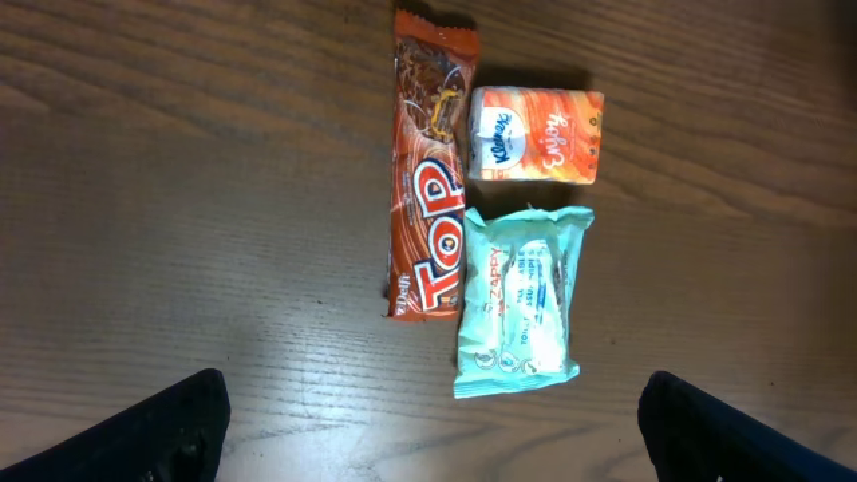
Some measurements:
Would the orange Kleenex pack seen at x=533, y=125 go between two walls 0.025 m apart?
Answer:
No.
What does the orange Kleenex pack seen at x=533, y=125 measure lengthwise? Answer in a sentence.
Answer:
I'd guess 0.075 m.
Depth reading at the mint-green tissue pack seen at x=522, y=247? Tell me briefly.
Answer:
About 0.255 m.
